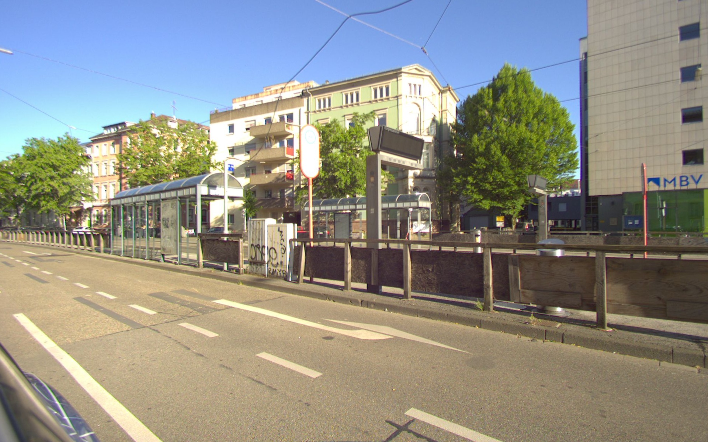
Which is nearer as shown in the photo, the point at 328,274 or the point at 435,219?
the point at 328,274

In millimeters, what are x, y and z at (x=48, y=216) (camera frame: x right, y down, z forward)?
(-48176, -493, 59118)

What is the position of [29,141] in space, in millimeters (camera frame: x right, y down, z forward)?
(-46161, -11082, 53269)

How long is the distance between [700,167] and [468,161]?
17620 mm

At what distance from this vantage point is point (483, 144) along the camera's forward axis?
29412 mm

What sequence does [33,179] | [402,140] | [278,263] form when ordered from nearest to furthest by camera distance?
[402,140] → [278,263] → [33,179]

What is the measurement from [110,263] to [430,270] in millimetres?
13956

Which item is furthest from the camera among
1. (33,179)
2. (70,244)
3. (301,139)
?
(33,179)

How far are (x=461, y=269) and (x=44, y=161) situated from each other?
65058 millimetres

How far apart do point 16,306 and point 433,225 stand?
31.4 meters

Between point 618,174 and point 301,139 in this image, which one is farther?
point 618,174

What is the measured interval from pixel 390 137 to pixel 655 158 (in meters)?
34.2

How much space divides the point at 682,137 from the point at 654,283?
35142 mm

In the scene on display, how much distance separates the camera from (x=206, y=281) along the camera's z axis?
9717 mm

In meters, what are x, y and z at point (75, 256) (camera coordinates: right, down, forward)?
(-13.88, 1.80, 18.67)

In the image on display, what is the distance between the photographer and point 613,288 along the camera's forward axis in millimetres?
4512

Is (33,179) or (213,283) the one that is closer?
(213,283)

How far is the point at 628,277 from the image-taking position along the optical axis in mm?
4449

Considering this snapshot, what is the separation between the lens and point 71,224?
63528mm

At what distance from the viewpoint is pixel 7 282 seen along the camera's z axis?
33.0 feet

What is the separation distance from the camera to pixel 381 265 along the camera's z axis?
6.91 meters

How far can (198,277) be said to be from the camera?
33.8 ft

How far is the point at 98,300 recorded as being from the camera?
24.3ft
